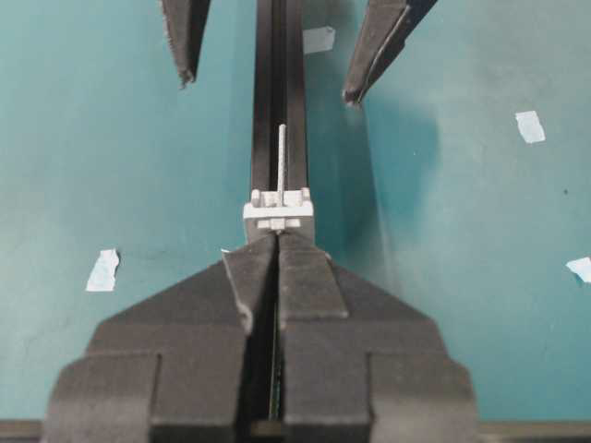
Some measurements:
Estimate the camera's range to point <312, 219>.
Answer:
Roughly 17.5 centimeters.
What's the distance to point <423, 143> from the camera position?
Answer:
I'd estimate 26.0 centimeters.
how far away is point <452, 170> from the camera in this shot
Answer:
Roughly 25.0 centimeters.
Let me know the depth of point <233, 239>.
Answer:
Approximately 23.4 centimeters.
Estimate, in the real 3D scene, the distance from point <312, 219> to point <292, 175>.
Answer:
Straight line: 3.2 centimeters.
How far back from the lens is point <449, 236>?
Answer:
I'd say 23.2 centimeters.
